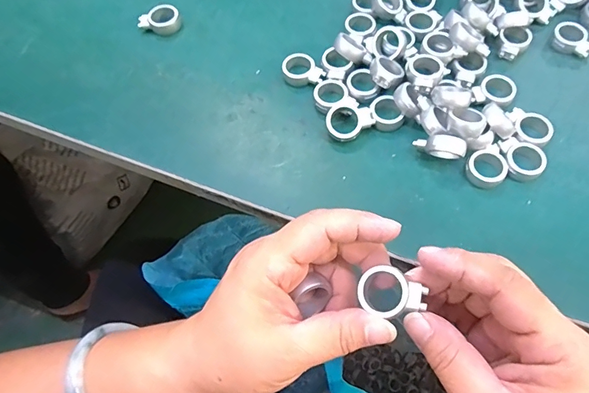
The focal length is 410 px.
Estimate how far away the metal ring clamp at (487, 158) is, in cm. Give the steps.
Opposite edges: (468, 180), (503, 157)
Actual size: about 2.8 cm
Size in pixels = sqrt((503 - 468)^2 + (180 - 157)^2) = 42 px
Distance from the camera = focal length * actual size / size in pixels = 410 * 2.8 / 42 = 27.3 cm
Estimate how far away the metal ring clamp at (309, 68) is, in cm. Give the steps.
Opposite edges: (281, 72), (326, 72)
Actual size: about 3.4 cm
Size in pixels = 326 - 281 = 45 px
Distance from the camera = focal length * actual size / size in pixels = 410 * 3.4 / 45 = 31.0 cm
